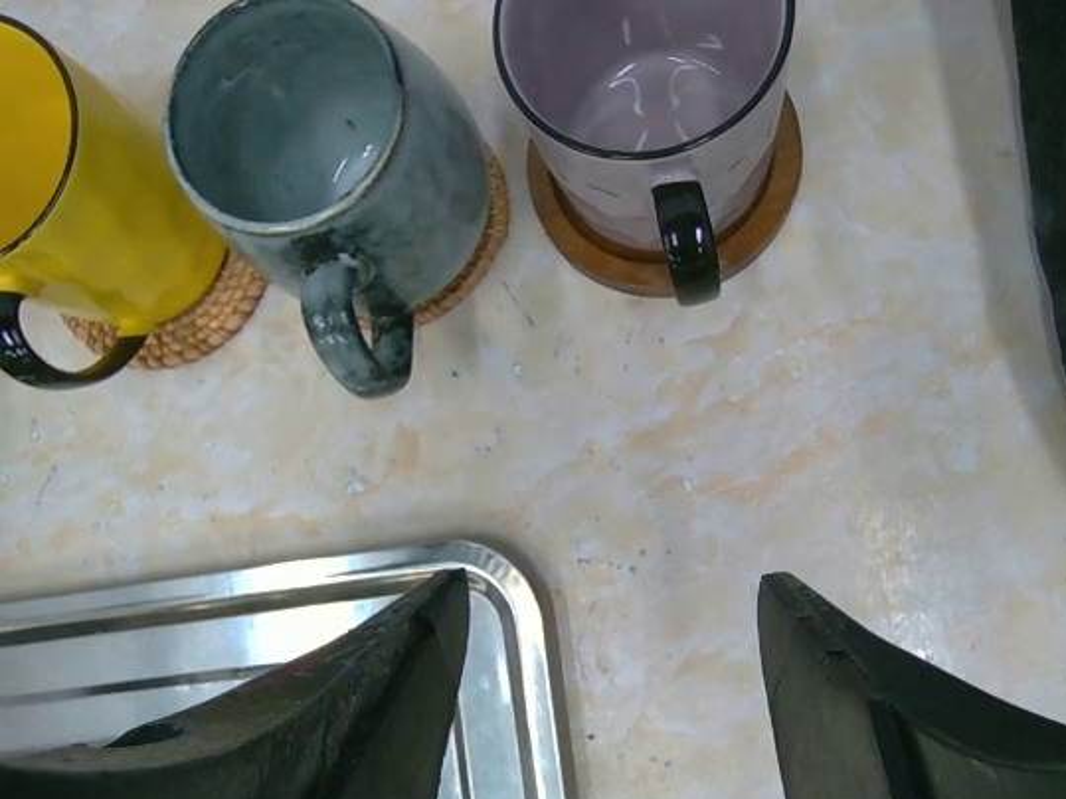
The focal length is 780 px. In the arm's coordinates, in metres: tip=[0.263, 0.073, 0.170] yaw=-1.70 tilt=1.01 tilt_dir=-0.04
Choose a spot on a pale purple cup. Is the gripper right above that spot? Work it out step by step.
Pale purple cup: pixel (647, 99)
Where the gripper would land: (676, 584)
Error right in the image ≈ -0.008 m
Error up in the image ≈ 0.186 m
Image right, in the arm's axes = (cos(yaw), sin(yaw)) = (cos(-1.70), sin(-1.70)) = (-0.129, -0.992)
Image up, in the arm's axes = (-sin(yaw), cos(yaw)) = (0.992, -0.129)
Move = error right * image right + error up * image up = -0.008 * (-0.129, -0.992) + 0.186 * (0.992, -0.129) = (0.186, -0.016) m
Goal = tip + move = (0.263, 0.073) + (0.186, -0.016) = (0.449, 0.057) m
Length of the move = sqrt(0.186^2 + (-0.016)^2) = 0.187 m
Lined up (within 0.02 m)? 0.187 >= 0.02, so no
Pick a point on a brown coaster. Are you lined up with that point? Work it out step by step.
Brown coaster: pixel (621, 267)
Where the gripper would land: (676, 584)
Error right in the image ≈ -0.020 m
Error up in the image ≈ 0.122 m
Image right, in the arm's axes = (cos(yaw), sin(yaw)) = (cos(-1.70), sin(-1.70)) = (-0.129, -0.992)
Image up, in the arm's axes = (-sin(yaw), cos(yaw)) = (0.992, -0.129)
Move = error right * image right + error up * image up = -0.020 * (-0.129, -0.992) + 0.122 * (0.992, -0.129) = (0.124, 0.004) m
Goal = tip + move = (0.263, 0.073) + (0.124, 0.004) = (0.387, 0.077) m
Length of the move = sqrt(0.124^2 + 0.004^2) = 0.124 m
Lined up (within 0.02 m)? 0.124 >= 0.02, so no
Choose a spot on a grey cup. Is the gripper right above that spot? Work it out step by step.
Grey cup: pixel (323, 143)
Where the gripper would land: (676, 584)
Error right in the image ≈ -0.136 m
Error up in the image ≈ 0.172 m
Image right, in the arm's axes = (cos(yaw), sin(yaw)) = (cos(-1.70), sin(-1.70)) = (-0.129, -0.992)
Image up, in the arm's axes = (-sin(yaw), cos(yaw)) = (0.992, -0.129)
Move = error right * image right + error up * image up = -0.136 * (-0.129, -0.992) + 0.172 * (0.992, -0.129) = (0.188, 0.113) m
Goal = tip + move = (0.263, 0.073) + (0.188, 0.113) = (0.451, 0.186) m
Length of the move = sqrt(0.188^2 + 0.113^2) = 0.219 m
Lined up (within 0.02 m)? 0.219 >= 0.02, so no
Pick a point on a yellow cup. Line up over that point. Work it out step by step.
Yellow cup: pixel (103, 238)
Where the gripper would land: (676, 584)
Error right in the image ≈ -0.192 m
Error up in the image ≈ 0.117 m
Image right, in the arm's axes = (cos(yaw), sin(yaw)) = (cos(-1.70), sin(-1.70)) = (-0.129, -0.992)
Image up, in the arm's axes = (-sin(yaw), cos(yaw)) = (0.992, -0.129)
Move = error right * image right + error up * image up = -0.192 * (-0.129, -0.992) + 0.117 * (0.992, -0.129) = (0.141, 0.175) m
Goal = tip + move = (0.263, 0.073) + (0.141, 0.175) = (0.404, 0.248) m
Length of the move = sqrt(0.141^2 + 0.175^2) = 0.225 m
Lined up already (within 0.02 m)? 0.225 >= 0.02, so no
